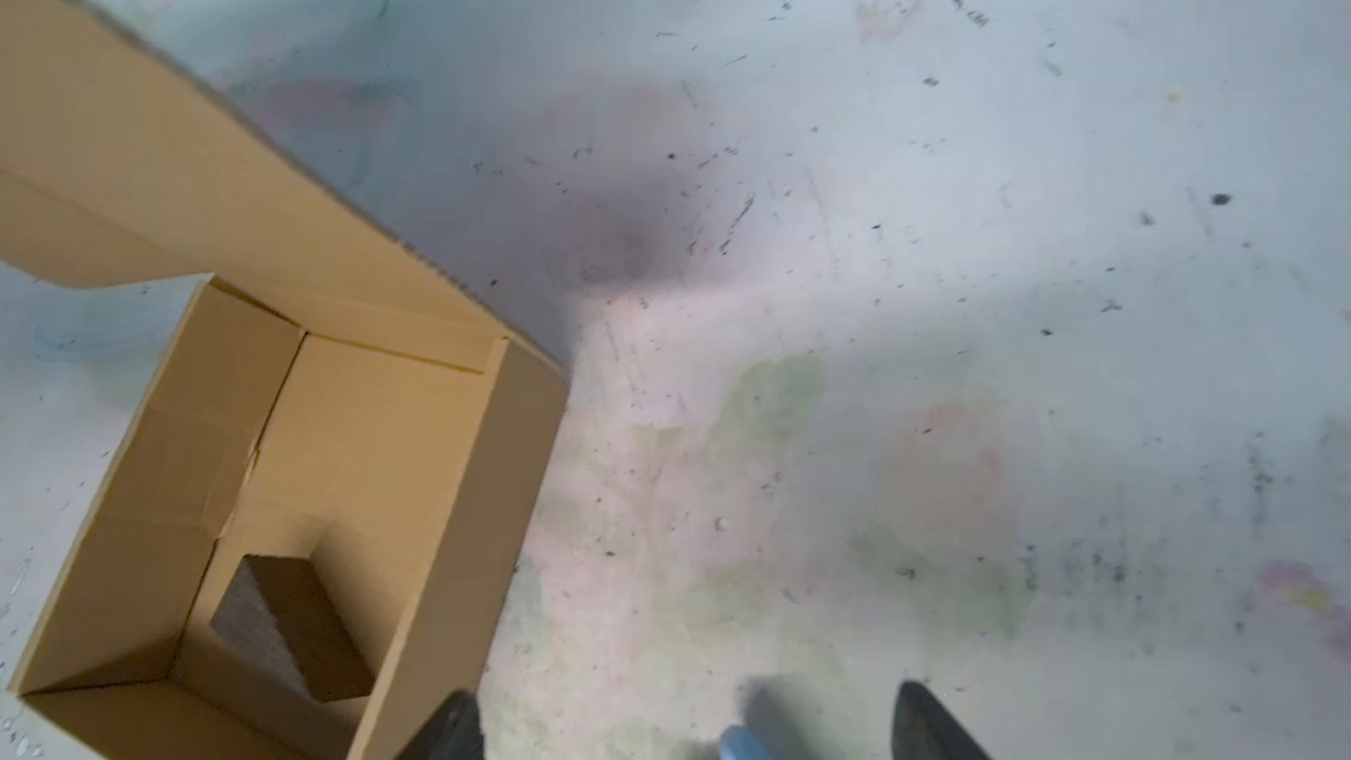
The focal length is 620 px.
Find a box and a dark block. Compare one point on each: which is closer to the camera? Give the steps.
Box: at (346, 418), depth: about 27.9 cm
Dark block: at (279, 620), depth: about 22.4 cm
Comparison: 22.4 < 27.9
Closer to the camera: dark block
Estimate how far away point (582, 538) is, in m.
0.230
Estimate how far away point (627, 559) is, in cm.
22.3
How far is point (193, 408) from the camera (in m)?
0.260
